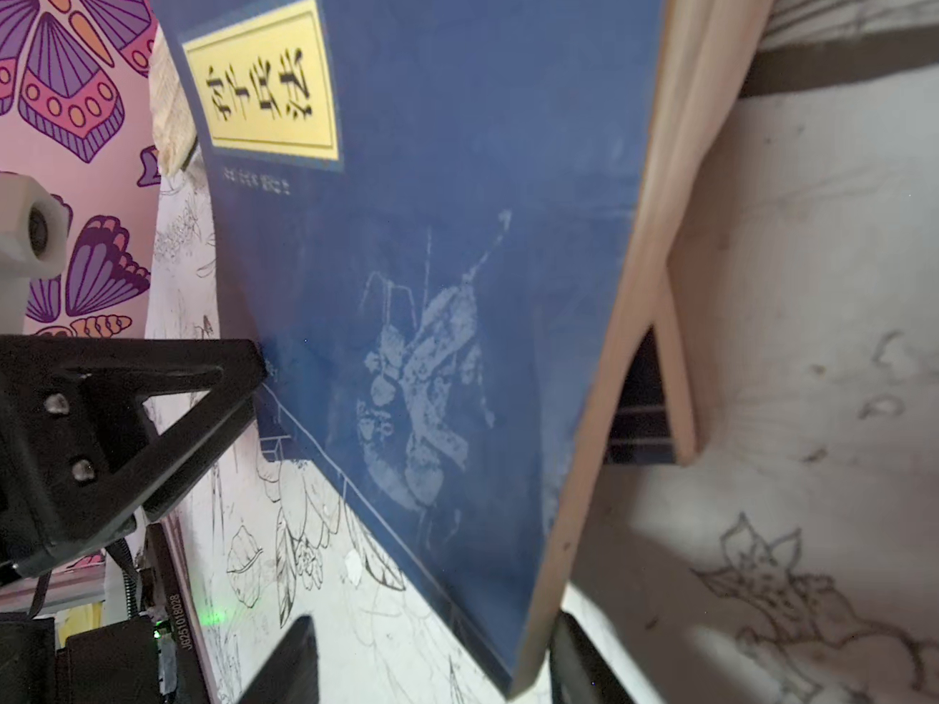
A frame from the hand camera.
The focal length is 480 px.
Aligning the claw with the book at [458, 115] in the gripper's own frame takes 0.6cm right and 8.6cm up.
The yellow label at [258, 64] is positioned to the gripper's left.
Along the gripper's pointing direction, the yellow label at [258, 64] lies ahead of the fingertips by 9.3cm.
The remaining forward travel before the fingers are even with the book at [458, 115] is 2.9cm.
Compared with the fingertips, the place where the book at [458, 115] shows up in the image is higher.
